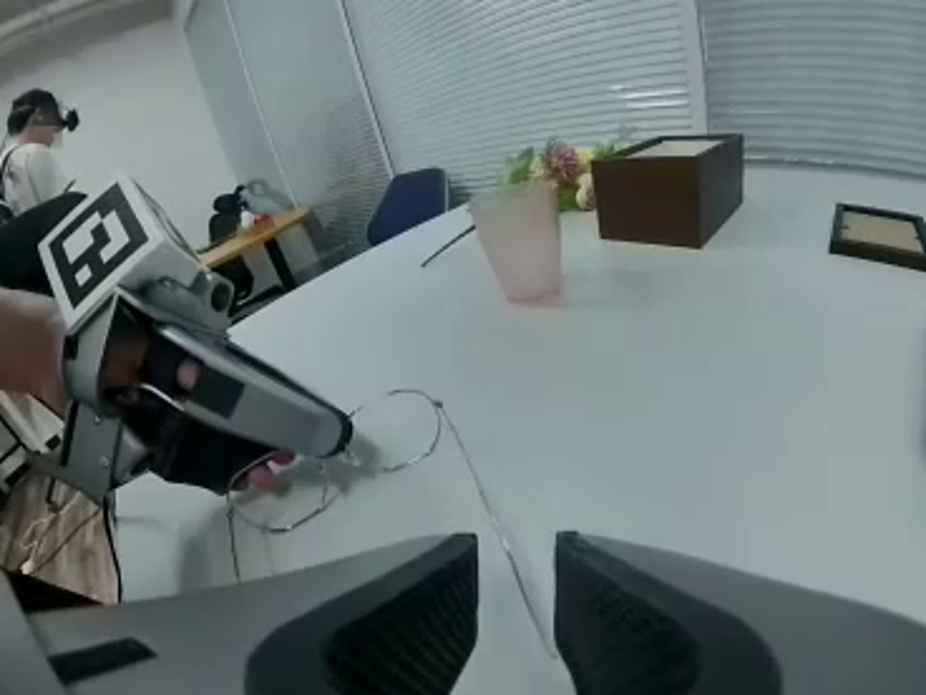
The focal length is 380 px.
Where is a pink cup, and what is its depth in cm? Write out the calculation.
Position in the image: (522, 245)
Opposite edges: (485, 247), (560, 240)
Span in pixels = sqrt((560 - 485)**2 + (247 - 240)**2) = 75 px
Physical span ~ 6.5 cm
Distance from the camera = focal length * physical span / span in pixels = 380 * 6.5 / 75 = 32.9 cm
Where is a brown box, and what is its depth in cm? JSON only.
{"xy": [668, 187], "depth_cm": 35.9}
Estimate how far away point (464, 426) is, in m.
0.235
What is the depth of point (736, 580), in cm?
7.1
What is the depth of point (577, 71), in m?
0.763
